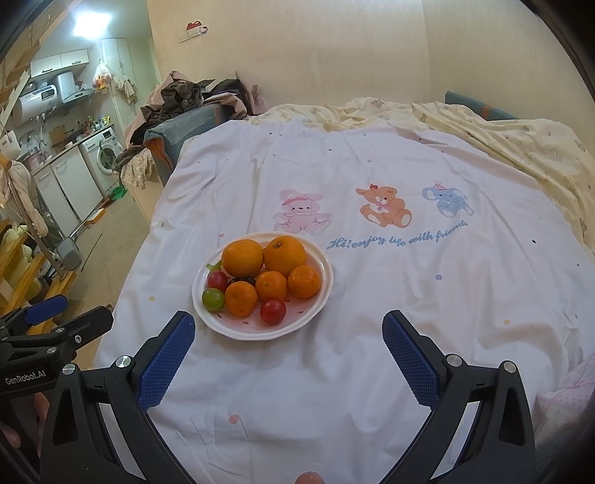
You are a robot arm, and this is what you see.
How far into the scene is the point at (100, 249), counting from the camera (feet)? Reply in plain English. It's 4.4 feet away.
how far behind the point at (178, 265), depth-wise, is the point at (109, 133) (feet)? Reply in plain English. Looks like 5.1 feet.
Depth reading at the point at (476, 197) (feet)? Reply in plain English. It's about 1.3 feet away.
How far away from the viewer does the point at (412, 82) sit (feet)? Reply in plain English. 4.0 feet or so.
how far past the point at (238, 398) is the point at (288, 67), depth-wise
Answer in feet. Reply in plain English. Just about 3.3 feet.
Between the point at (109, 133) and the point at (476, 197), what's the distance (feet)? Reply in plain English. That's roughly 10.9 feet.
